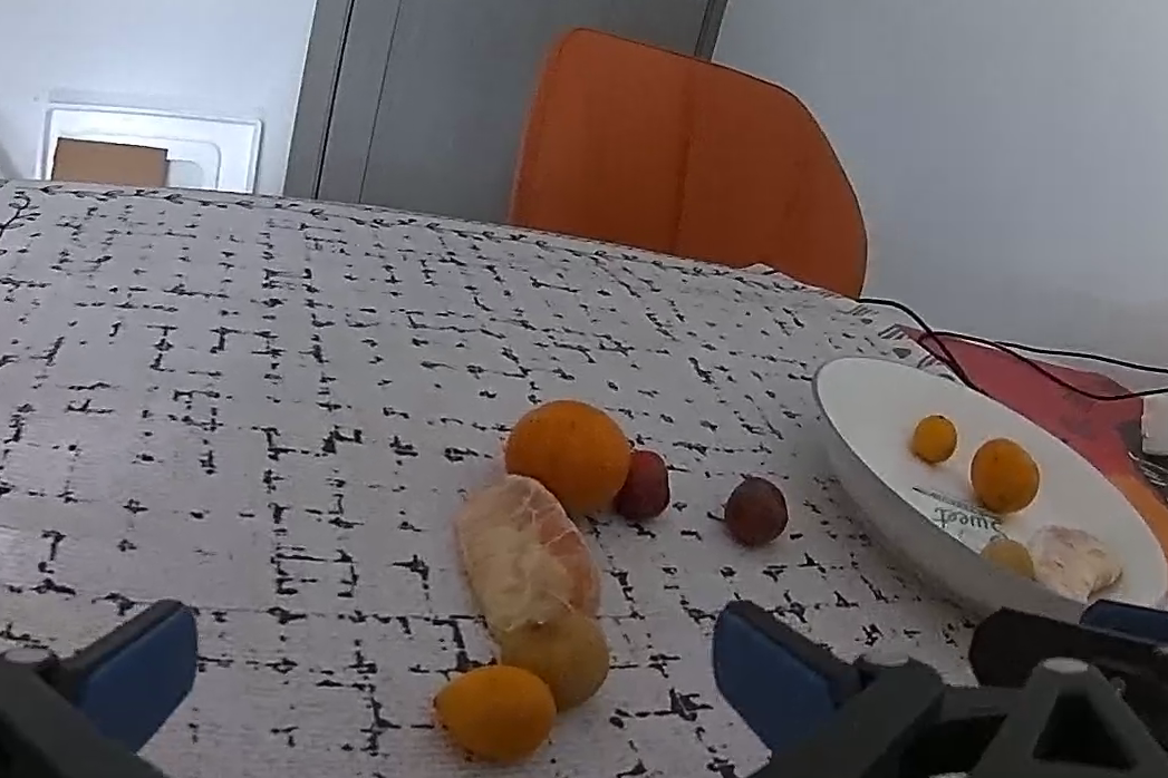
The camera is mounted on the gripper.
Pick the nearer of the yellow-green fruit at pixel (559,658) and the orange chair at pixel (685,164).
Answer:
It's the yellow-green fruit.
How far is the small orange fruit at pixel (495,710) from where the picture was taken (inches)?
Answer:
7.3 inches or so.
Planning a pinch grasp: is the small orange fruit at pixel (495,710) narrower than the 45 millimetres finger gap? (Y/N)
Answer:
Y
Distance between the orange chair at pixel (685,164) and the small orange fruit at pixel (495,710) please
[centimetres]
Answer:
About 82.5 centimetres, straight-line.
